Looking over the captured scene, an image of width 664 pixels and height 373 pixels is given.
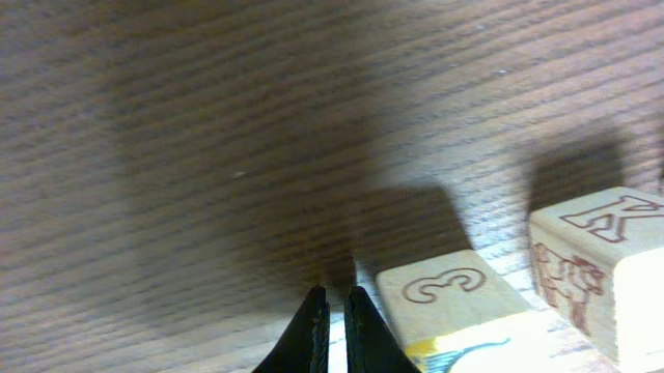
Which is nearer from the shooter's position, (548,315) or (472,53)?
(472,53)

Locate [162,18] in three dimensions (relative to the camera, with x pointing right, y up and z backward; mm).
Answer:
(-40, 39, -78)

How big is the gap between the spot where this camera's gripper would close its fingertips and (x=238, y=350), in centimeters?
3.2

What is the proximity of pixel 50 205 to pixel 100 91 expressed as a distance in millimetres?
33

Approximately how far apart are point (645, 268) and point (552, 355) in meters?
0.057

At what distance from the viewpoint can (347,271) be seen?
96 millimetres

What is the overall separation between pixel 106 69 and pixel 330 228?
2.66 inches

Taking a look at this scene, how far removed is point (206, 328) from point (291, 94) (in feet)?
0.234

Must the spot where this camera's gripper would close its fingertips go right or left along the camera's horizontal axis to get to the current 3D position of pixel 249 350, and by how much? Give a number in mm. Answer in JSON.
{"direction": "left", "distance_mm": 25}

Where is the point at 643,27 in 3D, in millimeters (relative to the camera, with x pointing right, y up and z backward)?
(78, 40, -84)

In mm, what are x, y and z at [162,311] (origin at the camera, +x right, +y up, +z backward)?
(-49, -36, -96)

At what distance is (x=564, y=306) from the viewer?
0.088m

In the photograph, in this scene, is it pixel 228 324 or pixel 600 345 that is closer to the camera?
pixel 600 345

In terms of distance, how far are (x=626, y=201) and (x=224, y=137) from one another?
0.343 ft

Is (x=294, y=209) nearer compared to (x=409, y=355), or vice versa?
(x=409, y=355)

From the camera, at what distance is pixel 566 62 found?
8.5 cm

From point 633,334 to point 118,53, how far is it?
13.0cm

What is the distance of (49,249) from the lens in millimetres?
89

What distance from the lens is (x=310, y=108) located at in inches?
3.33

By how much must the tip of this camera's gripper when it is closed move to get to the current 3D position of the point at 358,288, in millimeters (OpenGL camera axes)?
(7, 6, 5)

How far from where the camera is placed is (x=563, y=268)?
8.4cm

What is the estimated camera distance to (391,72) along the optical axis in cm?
8.3

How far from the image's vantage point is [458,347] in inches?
2.78

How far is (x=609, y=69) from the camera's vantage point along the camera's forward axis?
0.284 ft
